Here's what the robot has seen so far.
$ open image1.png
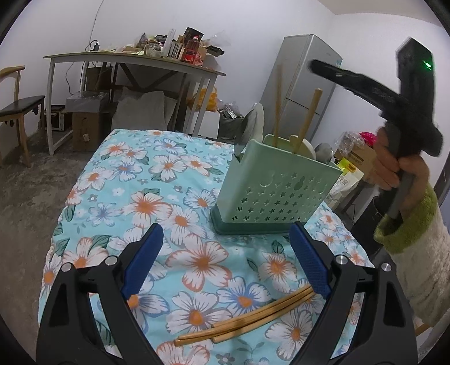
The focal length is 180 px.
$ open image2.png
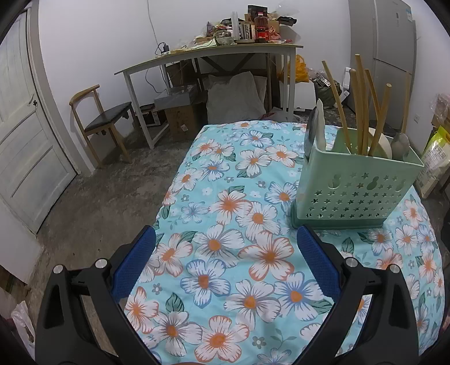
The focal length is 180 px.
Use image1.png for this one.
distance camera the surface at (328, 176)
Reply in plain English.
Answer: Its depth is about 0.242 m.
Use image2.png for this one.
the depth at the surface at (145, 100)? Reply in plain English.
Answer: About 1.788 m from the camera.
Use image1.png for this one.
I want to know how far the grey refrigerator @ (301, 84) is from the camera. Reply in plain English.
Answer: It's roughly 1.602 m from the lens.
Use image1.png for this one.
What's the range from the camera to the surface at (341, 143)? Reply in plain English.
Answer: The surface at (341, 143) sits about 1.369 m away.
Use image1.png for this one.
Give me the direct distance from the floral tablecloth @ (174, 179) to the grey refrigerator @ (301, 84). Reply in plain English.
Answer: My estimate is 1.925 m.
